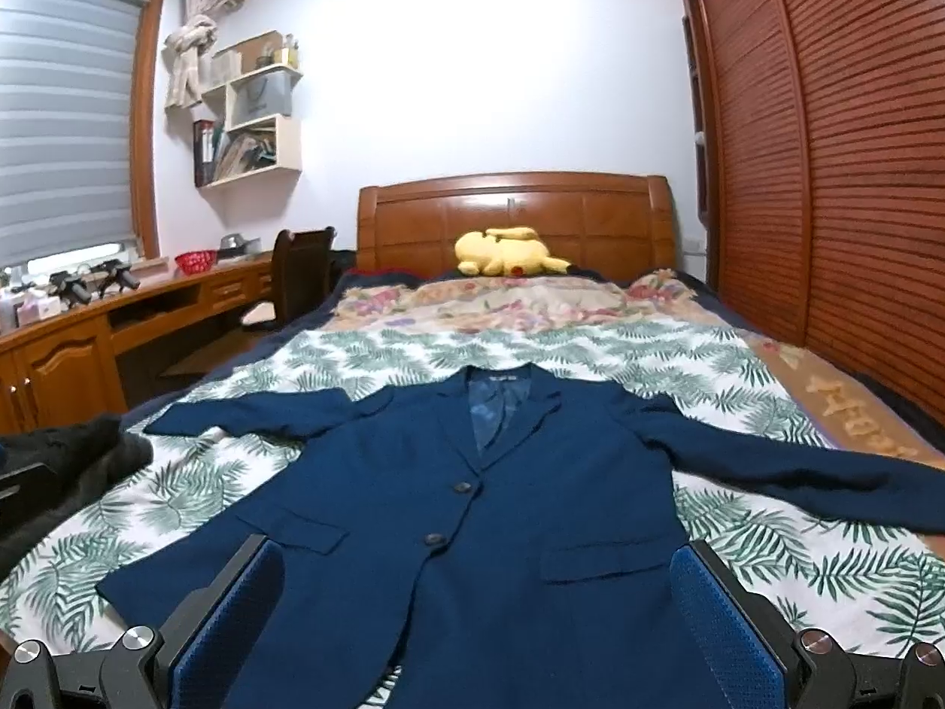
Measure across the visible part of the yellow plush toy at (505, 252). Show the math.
Actual span ≈ 38.2 cm
Edge pixels: (455, 254), (548, 251)
Apparent span = √((548 - 455)² + (254 - 251)²) = 93 px
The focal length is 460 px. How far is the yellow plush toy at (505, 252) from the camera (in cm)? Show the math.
Distance from the camera = focal length × actual span / apparent span = 460 × 38.2 / 93 = 188.9 cm
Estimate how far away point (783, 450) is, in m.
0.455
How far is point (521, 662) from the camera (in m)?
0.275
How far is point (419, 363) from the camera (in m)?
0.962
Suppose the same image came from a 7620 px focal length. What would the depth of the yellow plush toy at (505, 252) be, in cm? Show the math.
Distance from the camera = focal length × actual span / apparent span = 7620 × 38.2 / 93 = 3129.9 cm
